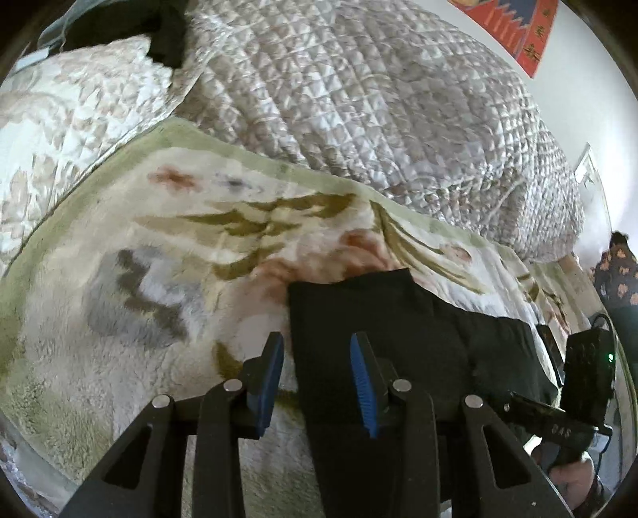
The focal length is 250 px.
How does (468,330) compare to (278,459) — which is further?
(468,330)

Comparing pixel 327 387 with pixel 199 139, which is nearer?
pixel 327 387

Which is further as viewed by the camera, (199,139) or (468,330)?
(199,139)

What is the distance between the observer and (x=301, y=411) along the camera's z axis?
13.9cm

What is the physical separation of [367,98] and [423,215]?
0.273m

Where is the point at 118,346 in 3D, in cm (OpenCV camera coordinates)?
(-12.1, 4.4, 11.0)

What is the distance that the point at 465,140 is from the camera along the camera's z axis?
1.283ft

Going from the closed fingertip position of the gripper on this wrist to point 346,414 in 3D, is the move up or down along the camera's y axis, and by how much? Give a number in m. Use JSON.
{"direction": "down", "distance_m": 0.055}

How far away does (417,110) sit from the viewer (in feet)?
1.248

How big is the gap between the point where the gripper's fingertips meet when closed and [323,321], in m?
0.056

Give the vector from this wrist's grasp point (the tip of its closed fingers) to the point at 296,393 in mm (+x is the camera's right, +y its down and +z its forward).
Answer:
(-12, 44, 18)

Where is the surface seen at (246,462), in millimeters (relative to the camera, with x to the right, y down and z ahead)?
(-38, 106, 104)

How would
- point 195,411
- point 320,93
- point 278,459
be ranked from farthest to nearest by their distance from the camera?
1. point 320,93
2. point 278,459
3. point 195,411

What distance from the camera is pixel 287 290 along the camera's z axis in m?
0.215

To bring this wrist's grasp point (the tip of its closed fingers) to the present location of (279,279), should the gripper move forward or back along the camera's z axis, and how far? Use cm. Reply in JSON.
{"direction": "forward", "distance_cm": 9.0}

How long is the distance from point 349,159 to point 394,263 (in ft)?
0.810

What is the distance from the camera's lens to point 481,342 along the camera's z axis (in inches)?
9.45

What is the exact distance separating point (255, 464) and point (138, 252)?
174mm

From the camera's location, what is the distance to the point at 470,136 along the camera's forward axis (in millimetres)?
381

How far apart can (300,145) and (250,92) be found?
138 mm

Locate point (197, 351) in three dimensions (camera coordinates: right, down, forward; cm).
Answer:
(-7.5, 4.9, 13.8)

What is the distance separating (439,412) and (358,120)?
0.471 metres

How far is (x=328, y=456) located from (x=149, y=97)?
18.56 inches

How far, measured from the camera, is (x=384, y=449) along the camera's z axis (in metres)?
0.122

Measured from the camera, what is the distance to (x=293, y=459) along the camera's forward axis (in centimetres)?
11.4

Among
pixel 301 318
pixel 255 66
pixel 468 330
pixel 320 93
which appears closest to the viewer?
pixel 301 318

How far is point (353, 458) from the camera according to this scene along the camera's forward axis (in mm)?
117
